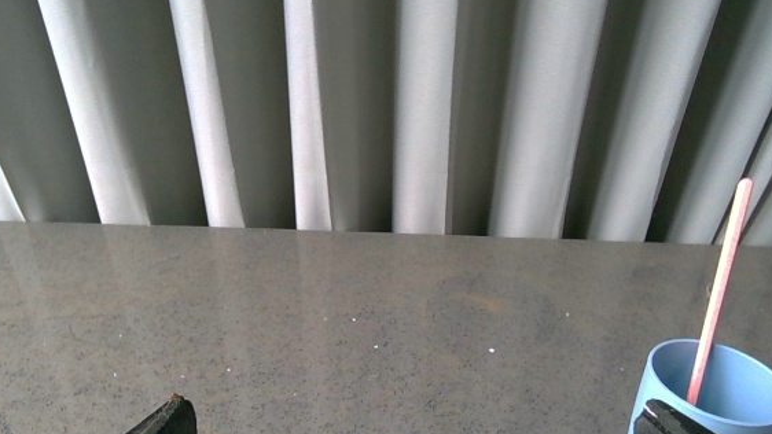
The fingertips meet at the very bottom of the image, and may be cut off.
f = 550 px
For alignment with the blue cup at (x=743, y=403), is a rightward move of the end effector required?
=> Yes.
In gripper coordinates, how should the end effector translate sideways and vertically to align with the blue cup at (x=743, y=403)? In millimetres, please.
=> Right 237 millimetres and down 162 millimetres.
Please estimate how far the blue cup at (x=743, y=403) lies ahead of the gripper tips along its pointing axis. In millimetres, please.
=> About 191 millimetres.
